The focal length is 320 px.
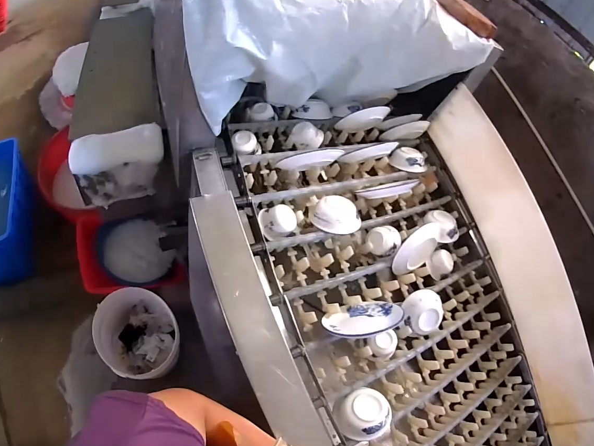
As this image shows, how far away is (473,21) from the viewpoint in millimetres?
593

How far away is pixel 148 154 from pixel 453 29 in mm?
791

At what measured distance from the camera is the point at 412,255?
679 mm

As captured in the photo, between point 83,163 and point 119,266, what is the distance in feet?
1.91

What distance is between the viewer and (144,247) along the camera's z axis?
4.105 ft

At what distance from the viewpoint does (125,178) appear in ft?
2.57

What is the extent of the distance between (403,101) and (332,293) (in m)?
0.63

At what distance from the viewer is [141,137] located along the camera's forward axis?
0.74m

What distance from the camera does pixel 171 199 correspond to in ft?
3.81

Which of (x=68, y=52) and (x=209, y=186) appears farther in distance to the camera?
(x=68, y=52)

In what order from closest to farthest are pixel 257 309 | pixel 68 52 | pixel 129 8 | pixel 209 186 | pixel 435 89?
pixel 257 309, pixel 209 186, pixel 435 89, pixel 129 8, pixel 68 52

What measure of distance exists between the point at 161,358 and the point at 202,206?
2.546 ft

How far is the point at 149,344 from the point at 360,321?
89.1 cm

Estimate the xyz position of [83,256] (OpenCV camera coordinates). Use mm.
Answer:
(-849, 135, 1070)

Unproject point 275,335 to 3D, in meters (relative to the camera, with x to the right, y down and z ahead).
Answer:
(-0.037, 0.184, 0.503)

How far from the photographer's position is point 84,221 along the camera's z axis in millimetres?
1139

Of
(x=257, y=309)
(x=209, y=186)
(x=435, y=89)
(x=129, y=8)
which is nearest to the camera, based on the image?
(x=257, y=309)

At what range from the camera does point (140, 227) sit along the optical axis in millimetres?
1289

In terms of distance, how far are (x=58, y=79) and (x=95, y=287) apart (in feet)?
4.76

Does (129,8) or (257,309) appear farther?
(129,8)

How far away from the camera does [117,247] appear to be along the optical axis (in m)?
1.18

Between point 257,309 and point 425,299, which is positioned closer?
point 257,309

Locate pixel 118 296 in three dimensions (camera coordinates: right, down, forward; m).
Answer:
(-0.612, 0.250, 0.956)
